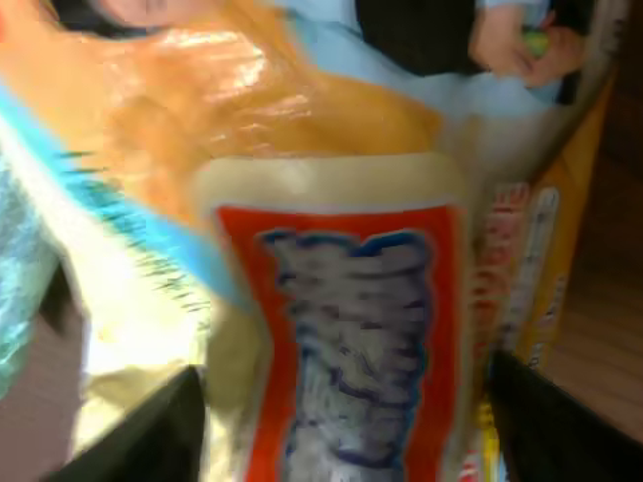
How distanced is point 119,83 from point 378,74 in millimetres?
40

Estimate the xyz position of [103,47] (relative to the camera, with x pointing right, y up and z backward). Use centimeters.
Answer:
(-3.3, 2.9, -6.6)

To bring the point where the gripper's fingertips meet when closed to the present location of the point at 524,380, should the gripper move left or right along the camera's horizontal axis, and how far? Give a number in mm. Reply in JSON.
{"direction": "right", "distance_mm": 34}

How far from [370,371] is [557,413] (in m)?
0.031

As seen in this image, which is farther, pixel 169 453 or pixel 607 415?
pixel 607 415

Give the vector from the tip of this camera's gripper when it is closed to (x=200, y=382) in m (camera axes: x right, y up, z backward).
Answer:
(-0.028, 0.005, 0.004)

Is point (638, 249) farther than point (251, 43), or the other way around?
point (638, 249)

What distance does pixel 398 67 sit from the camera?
63 millimetres

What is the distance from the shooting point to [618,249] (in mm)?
103

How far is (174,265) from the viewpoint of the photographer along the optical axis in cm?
8.0

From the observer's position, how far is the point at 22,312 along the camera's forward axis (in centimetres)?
11.1

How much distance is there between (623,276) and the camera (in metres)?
0.104

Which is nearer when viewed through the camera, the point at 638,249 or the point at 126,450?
the point at 126,450

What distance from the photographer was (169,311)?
0.283 feet

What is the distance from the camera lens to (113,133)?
0.072m

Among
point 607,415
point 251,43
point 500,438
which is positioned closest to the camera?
point 251,43

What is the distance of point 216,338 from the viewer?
84 mm

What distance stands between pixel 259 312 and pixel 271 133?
3.2cm

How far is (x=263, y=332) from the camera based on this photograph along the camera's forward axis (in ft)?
0.262

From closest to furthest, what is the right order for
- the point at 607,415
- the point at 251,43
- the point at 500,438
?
1. the point at 251,43
2. the point at 500,438
3. the point at 607,415

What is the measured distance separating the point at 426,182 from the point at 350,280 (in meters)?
0.020

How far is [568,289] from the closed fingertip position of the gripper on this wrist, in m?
0.064

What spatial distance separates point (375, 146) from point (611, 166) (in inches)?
2.68

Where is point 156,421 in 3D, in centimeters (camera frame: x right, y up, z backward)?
(-2.8, -3.0, -7.4)

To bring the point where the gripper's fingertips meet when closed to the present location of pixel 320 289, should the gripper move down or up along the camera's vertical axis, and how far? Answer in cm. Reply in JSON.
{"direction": "up", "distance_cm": 2.6}

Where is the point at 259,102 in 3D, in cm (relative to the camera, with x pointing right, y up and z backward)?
(-0.9, 2.1, -6.6)

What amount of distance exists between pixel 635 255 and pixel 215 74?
0.103m
